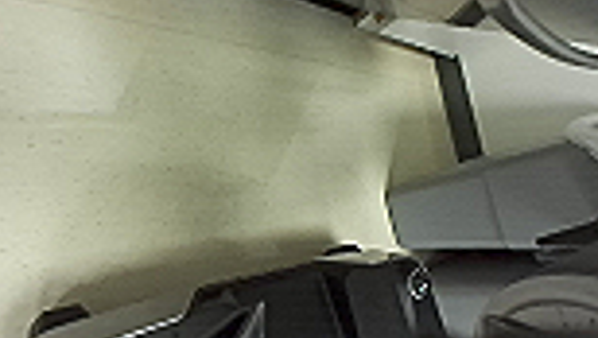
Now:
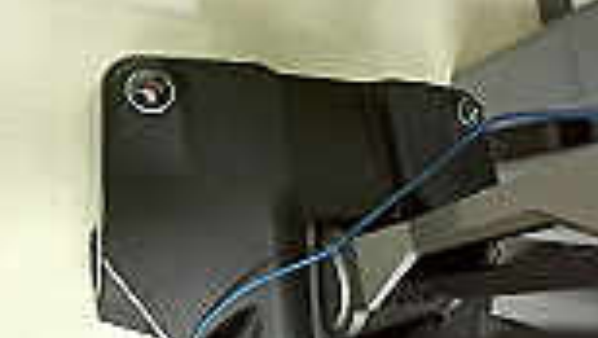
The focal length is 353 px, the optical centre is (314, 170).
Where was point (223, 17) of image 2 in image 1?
[161, 184]
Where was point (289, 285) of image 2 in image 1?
out of view
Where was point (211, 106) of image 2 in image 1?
out of view
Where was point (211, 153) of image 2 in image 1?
out of view
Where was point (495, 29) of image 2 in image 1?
[415, 140]
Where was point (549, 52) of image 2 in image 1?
[470, 193]
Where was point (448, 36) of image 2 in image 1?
[378, 156]
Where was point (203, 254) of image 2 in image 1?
out of view
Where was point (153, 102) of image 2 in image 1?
out of view
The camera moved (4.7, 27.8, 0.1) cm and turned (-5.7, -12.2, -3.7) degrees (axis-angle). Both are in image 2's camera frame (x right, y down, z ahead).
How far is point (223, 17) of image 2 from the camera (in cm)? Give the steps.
Same point in image 1: (161, 184)
Lens distortion: small
Corrected for the turn = (161, 184) rotated by (5.7, 12.2, 3.7) degrees = (244, 142)
Parallax in y = 142 - 17 = 125 px
Pixels from centre = 142 - 170 = -28 px
Depth = (focal length · move down - pixels from centre · move ahead) / parallax = (353 · 27.8 - (-28) · 0.1) / 125 = (9813.4 - (-2.8)) / 125 = 9816.2 / 125 = 78.5 cm
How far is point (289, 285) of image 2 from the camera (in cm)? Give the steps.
Same point in image 1: out of view, so can't triangulate
Estimated depth ≈ 42.2 cm
